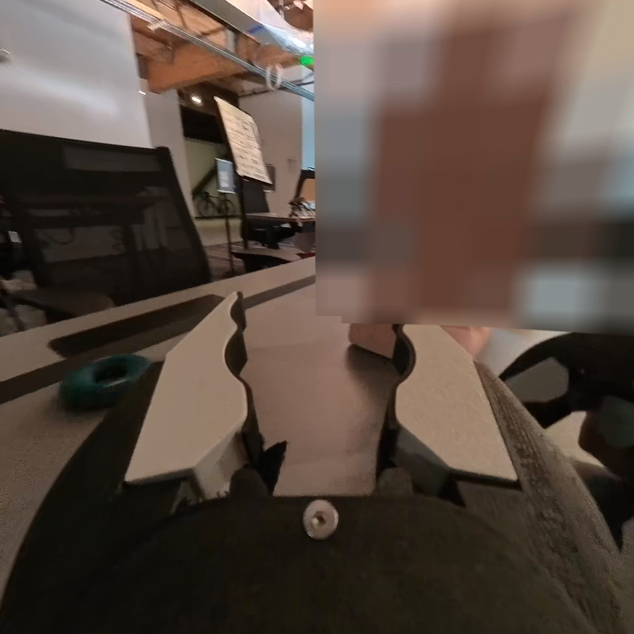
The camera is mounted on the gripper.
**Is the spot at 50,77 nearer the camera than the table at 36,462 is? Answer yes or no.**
no

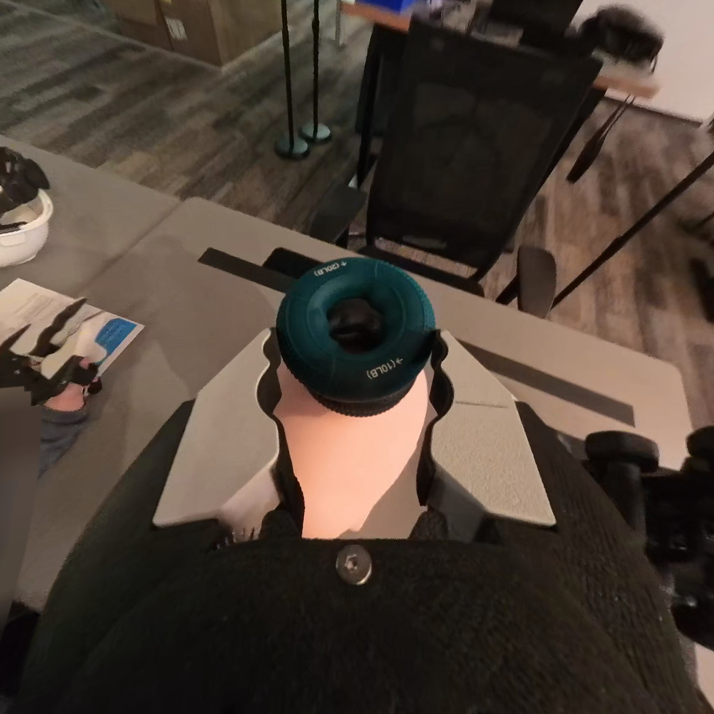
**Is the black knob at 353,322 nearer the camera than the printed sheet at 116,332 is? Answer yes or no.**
yes

